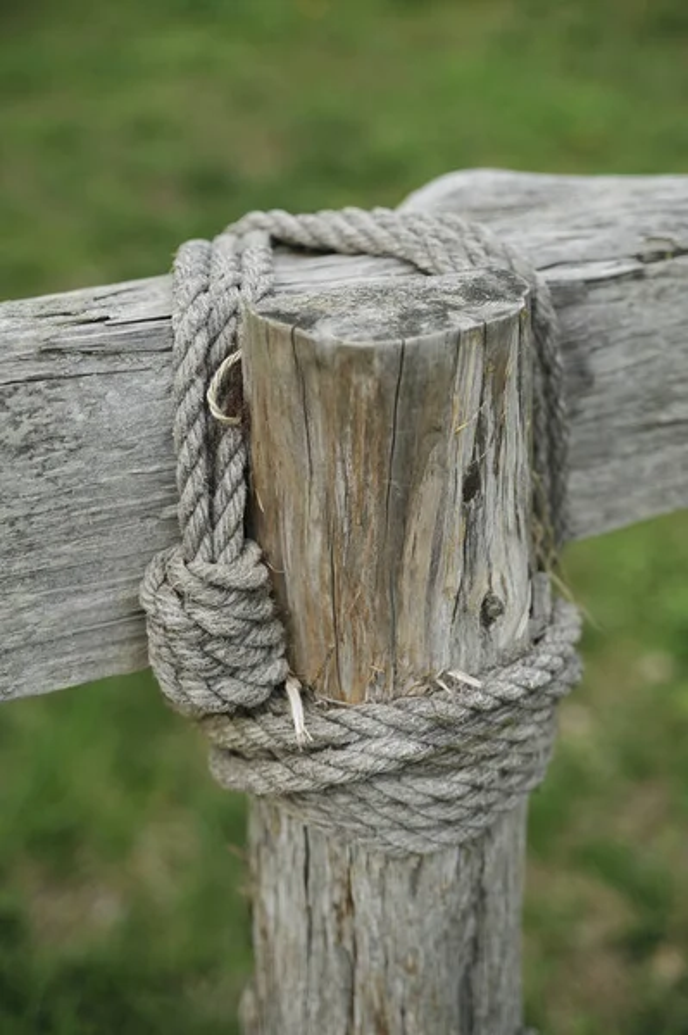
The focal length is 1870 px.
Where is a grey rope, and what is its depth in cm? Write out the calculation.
Position in the image: (240, 623)
Edges: (271, 214), (390, 851)
Size in the image = sqrt((390 - 271)^2 + (851 - 214)^2) = 648 px
Actual size ≈ 26.0 cm
Distance = focal length * actual size / size in the image = 1870 * 26.0 / 648 = 75.0 cm
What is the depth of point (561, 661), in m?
0.777
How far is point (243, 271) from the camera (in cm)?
75.4
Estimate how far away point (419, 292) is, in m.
0.712
